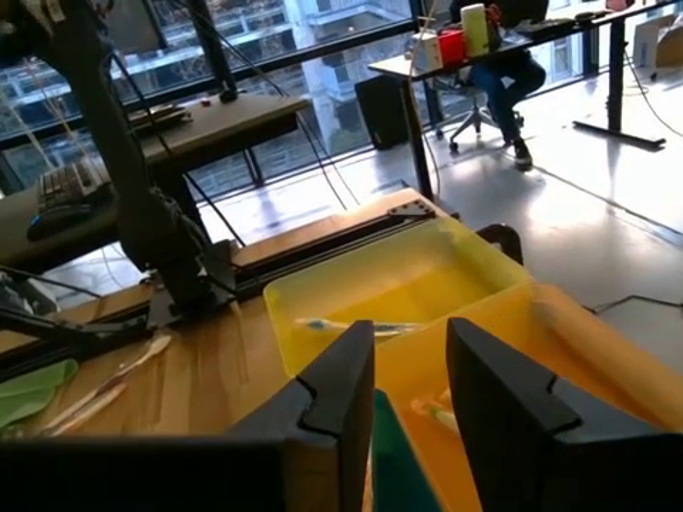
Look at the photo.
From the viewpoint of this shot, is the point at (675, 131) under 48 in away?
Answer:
Nope
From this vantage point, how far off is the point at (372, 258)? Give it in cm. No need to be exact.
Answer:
59 cm
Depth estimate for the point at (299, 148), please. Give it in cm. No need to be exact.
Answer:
365 cm
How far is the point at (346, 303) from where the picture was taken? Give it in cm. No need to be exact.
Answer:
59 cm
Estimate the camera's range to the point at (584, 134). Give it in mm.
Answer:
3048 mm
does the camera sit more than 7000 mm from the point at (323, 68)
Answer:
Nope
